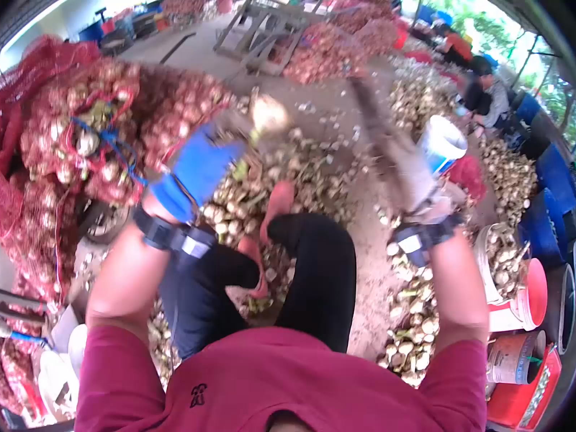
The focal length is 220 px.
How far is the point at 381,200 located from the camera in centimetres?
95.4

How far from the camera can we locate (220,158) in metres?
0.23

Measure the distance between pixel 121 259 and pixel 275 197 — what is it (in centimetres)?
59.4

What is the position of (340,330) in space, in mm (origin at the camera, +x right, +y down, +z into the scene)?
(120, 252, 435)

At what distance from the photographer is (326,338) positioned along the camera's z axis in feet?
1.44

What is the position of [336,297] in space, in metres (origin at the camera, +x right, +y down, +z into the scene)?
(0.107, 0.174, 0.446)

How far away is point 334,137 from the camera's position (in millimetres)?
1080

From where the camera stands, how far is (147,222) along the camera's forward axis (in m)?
0.21

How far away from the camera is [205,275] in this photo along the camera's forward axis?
0.45 metres

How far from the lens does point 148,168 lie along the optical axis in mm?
553

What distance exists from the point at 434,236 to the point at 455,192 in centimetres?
56.0

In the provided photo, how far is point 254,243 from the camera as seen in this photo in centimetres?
80.5

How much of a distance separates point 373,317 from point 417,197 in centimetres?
62.7

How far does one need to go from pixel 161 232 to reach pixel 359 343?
2.464 ft

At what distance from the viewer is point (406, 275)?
76.9cm

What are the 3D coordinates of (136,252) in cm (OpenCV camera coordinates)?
(-17.0, 3.9, 20.4)
